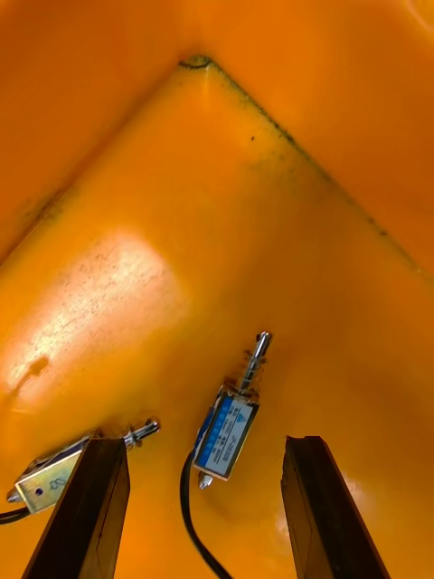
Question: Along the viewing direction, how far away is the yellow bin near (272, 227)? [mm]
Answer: The yellow bin near (272, 227) sits about 129 mm away.

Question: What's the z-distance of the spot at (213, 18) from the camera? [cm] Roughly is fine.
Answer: The depth is 11 cm.

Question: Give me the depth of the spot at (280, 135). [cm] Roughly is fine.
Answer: 13 cm.

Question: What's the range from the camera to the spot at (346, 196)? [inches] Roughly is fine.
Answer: I'd say 5 in.

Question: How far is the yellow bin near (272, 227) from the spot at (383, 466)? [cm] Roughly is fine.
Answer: About 10 cm apart.

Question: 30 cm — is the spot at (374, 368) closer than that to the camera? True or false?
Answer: true

